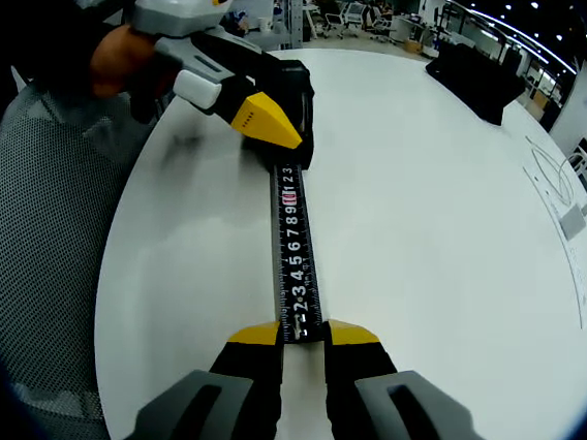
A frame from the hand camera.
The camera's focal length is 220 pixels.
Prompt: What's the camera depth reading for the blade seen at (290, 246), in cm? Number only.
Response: 14.0

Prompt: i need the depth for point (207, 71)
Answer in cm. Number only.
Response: 11.2

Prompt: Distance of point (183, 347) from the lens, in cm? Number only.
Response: 11.6

